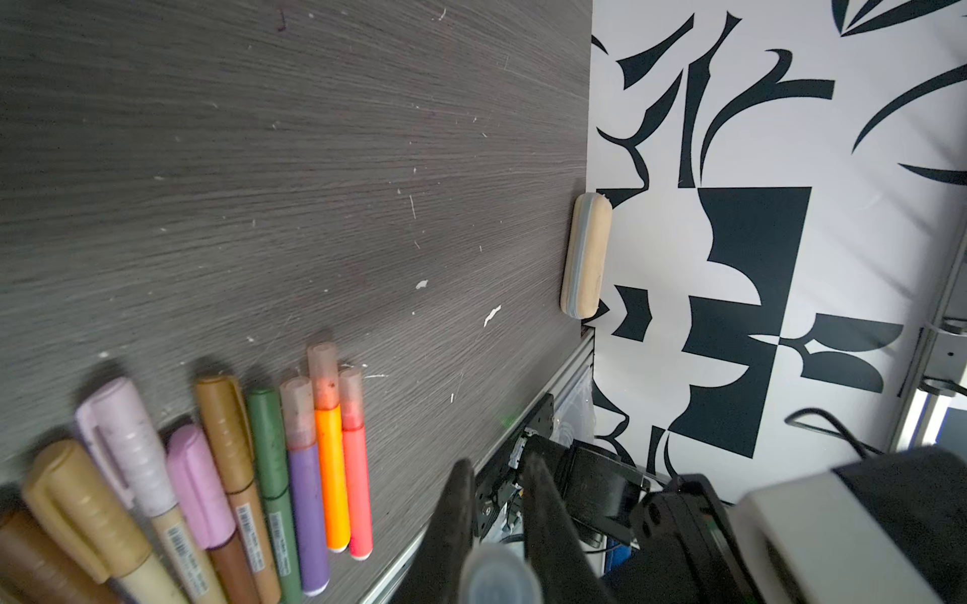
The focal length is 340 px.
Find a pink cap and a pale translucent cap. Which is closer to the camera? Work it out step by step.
Pink cap: at (196, 481), depth ≈ 15.2 cm
Pale translucent cap: at (297, 388), depth ≈ 18.7 cm
Comparison: 15.2 < 18.7
Closer: pink cap
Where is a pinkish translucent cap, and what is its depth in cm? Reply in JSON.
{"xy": [350, 376], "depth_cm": 21.6}
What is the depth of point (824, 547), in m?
0.070
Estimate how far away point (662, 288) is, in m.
0.593
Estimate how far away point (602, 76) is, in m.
0.559
